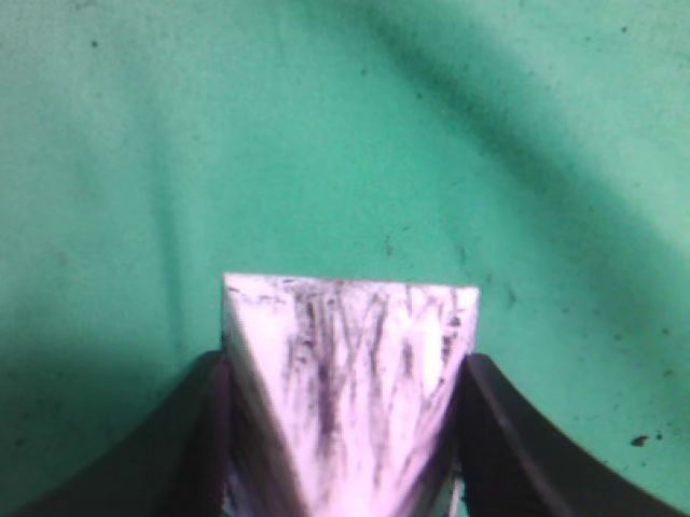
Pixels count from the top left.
Which object has the greater depth, pixel (x=405, y=386) or pixel (x=132, y=463)?

pixel (x=405, y=386)

How far is pixel (x=383, y=351) from where the picture was taken? Give it in centimetres.

10.8 cm

From where this photo was taken, how far away is pixel (x=191, y=445)? Give it in centimetres.

8.2 cm

Please determine how far apart pixel (x=383, y=351) and pixel (x=405, y=386) are. Give it in centimetres.

0.8 cm

Along the viewing direction, how far away is pixel (x=257, y=366)? Give it in centimetres.

10.6 cm

What's the distance to pixel (x=86, y=483) from the camera position? Give it in centimetres.

7.0 cm

What's the camera's distance to pixel (x=483, y=410)? Give it in centimetres.

9.4 cm

Please determine how far apart pixel (x=191, y=445) and pixel (x=86, y=483) are. Give it in centimetres.

1.6 cm

